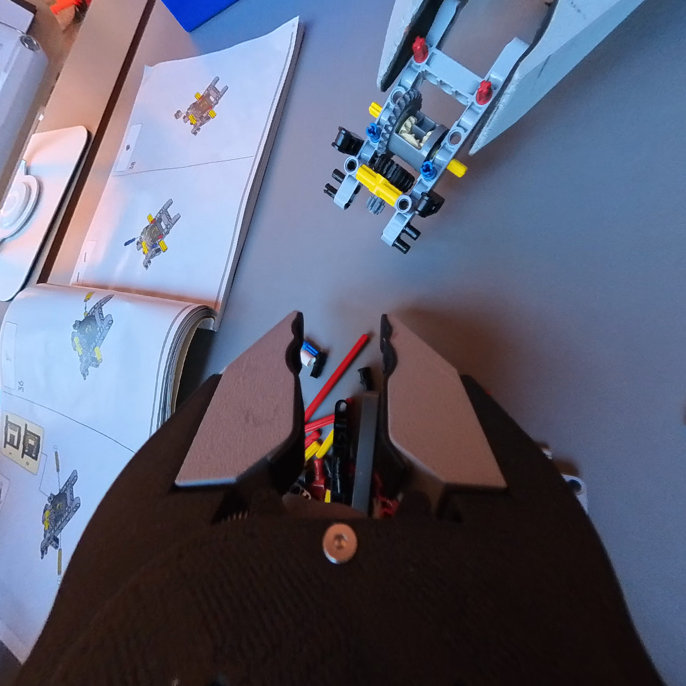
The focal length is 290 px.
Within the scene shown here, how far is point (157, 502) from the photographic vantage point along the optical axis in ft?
0.195

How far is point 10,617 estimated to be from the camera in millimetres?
209

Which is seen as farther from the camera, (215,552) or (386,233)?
(386,233)

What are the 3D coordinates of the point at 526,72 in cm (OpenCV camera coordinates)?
(6.4, -9.5, 10.1)

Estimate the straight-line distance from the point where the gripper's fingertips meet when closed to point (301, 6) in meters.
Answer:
0.305

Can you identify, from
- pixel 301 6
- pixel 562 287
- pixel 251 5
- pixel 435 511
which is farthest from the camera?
pixel 251 5

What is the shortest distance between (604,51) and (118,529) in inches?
11.26

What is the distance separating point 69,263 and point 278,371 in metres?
0.338

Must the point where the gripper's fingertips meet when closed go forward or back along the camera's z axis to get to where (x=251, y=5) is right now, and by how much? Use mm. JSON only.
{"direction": "forward", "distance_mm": 132}

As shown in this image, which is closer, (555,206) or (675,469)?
(675,469)

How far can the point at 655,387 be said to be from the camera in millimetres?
118

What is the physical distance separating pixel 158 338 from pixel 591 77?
28.8cm

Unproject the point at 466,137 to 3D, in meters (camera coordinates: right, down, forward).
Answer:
(0.053, -0.088, 0.124)

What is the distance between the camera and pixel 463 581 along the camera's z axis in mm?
45

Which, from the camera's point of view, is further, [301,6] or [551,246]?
[301,6]

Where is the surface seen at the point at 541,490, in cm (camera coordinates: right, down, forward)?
(4.2, 3.2, 6.2)

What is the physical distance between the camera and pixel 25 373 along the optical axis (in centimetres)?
23.3

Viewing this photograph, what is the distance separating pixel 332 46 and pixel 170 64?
7.56 inches

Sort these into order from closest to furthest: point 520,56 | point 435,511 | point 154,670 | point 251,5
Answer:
point 154,670
point 435,511
point 520,56
point 251,5

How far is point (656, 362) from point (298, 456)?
0.495ft

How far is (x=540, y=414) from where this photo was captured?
130 millimetres

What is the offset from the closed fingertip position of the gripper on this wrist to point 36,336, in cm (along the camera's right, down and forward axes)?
(-24.1, 1.0, 7.4)

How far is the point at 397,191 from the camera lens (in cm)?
13.2

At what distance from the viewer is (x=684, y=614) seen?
0.102 m

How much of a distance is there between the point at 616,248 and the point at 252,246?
212mm

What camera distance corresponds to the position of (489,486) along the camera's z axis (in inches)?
2.46

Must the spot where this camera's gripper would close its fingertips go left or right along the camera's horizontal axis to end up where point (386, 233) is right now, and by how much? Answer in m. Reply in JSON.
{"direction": "right", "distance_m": 0.022}
